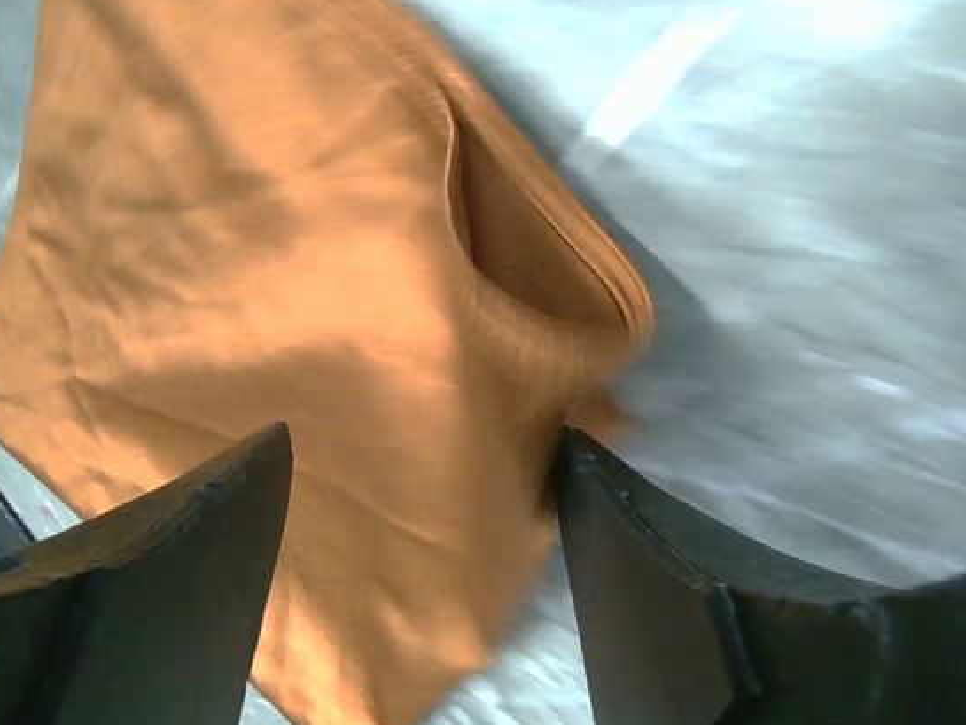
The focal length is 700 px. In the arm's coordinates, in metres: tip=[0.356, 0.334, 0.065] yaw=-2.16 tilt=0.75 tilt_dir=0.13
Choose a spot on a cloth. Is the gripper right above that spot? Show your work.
Cloth: at (282, 218)
Going straight down, the gripper lands at: (498, 391)
Error right in the picture ≈ -0.077 m
Error up in the picture ≈ 0.038 m
Picture right, in the arm's axes = (cos(yaw), sin(yaw)) = (cos(-2.16), sin(-2.16)) = (-0.556, -0.831)
Picture up, in the arm's axes = (-sin(yaw), cos(yaw)) = (0.831, -0.556)
Move = error right * picture right + error up * picture up = -0.077 * (-0.556, -0.831) + 0.038 * (0.831, -0.556) = (0.074, 0.043) m
Goal = tip + move = (0.356, 0.334) + (0.074, 0.043) = (0.430, 0.377) m
Distance to move = sqrt(0.074^2 + 0.043^2) = 0.086 m
Lined up (within 0.02 m)? 0.086 >= 0.02, so no
